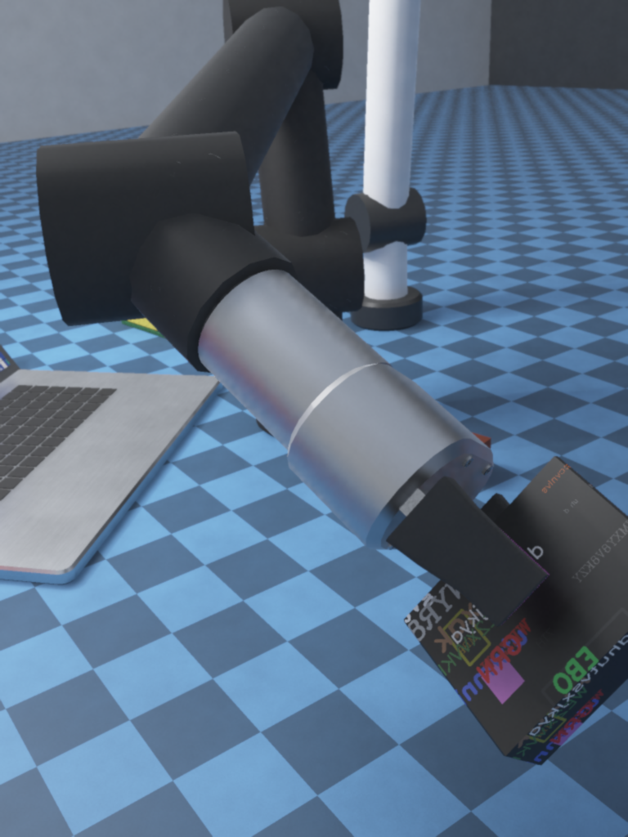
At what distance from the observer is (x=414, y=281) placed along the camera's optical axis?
3.996 feet

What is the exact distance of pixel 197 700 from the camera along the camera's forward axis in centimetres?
48.3

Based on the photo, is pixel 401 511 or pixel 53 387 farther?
pixel 53 387

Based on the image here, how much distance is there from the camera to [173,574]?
1.955 feet

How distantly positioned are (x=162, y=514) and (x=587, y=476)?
1.118ft

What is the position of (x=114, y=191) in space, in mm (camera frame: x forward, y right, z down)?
(365, -85, -97)

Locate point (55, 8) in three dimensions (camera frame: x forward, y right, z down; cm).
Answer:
(304.4, -92.1, -145.9)

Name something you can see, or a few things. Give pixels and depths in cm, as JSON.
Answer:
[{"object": "box", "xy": [550, 631], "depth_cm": 29.2}]

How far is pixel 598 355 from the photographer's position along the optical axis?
92.5cm

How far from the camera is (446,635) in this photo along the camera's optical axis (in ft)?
1.041

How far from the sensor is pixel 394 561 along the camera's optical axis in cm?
59.7

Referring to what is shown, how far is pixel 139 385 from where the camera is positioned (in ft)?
2.898

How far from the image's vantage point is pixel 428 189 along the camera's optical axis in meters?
1.851

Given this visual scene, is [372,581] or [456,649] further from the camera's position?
[372,581]

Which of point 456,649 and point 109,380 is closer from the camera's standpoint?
point 456,649

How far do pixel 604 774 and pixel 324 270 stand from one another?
0.441m

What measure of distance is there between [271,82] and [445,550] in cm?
38.0

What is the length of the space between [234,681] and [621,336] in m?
0.670
